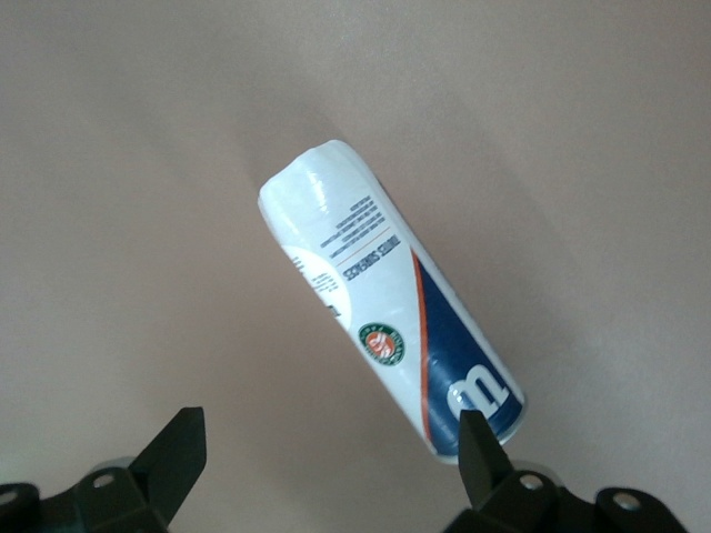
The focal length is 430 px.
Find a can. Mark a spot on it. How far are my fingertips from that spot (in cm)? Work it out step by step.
Where the fingertips would meet: at (331, 434), depth: about 16.4 cm
Can: at (327, 210), depth: about 24.9 cm
Ahead = object depth - fingertip depth = 24.9 - 16.4 = 8.5 cm
Right of the fingertips: about -0.8 cm
Down from the fingertips: about -9.7 cm
Total distance = sqrt(ahead^2 + right^2 + down^2) = sqrt(8.5^2 + (-0.8)^2 + (-9.7)^2) = 12.9 cm
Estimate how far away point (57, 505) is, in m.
0.102
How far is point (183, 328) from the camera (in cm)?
35.5
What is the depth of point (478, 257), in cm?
30.6
